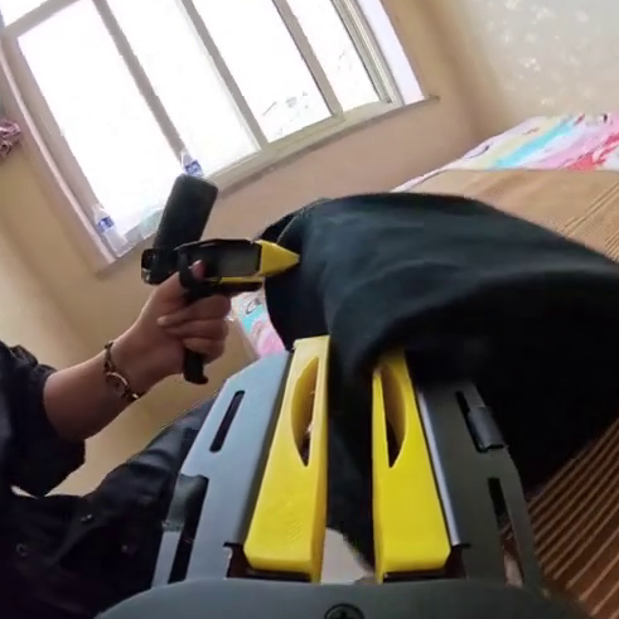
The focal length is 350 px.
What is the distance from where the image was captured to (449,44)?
4.891 ft

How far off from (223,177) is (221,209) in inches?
6.11

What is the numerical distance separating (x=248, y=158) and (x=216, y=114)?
0.917 feet

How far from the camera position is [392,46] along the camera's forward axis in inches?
60.64

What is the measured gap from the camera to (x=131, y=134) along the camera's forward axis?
1.43m

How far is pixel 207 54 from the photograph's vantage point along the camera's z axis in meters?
1.45

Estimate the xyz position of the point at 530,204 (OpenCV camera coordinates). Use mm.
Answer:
(459, -233, 640)

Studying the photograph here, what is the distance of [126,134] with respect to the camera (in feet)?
4.68

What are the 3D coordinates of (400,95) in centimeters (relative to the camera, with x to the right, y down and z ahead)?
(46.2, -117.0, 168.7)

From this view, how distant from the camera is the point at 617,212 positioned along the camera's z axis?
45.8 centimetres

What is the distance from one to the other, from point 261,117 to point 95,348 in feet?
4.42

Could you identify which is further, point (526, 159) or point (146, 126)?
point (146, 126)

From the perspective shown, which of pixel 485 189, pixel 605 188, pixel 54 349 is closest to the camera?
pixel 605 188

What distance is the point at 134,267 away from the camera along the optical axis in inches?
58.16

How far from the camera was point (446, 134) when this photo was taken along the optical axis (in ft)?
5.42

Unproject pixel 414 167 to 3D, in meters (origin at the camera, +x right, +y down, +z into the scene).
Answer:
(0.513, -0.728, 1.661)

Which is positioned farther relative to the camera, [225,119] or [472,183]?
[225,119]

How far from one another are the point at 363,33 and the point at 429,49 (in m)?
0.36

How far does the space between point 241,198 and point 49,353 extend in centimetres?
105.8

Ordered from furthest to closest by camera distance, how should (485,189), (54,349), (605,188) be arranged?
(54,349) → (485,189) → (605,188)

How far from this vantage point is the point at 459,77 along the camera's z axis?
5.170 ft

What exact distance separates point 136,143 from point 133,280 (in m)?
0.64

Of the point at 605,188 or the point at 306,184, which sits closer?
the point at 605,188
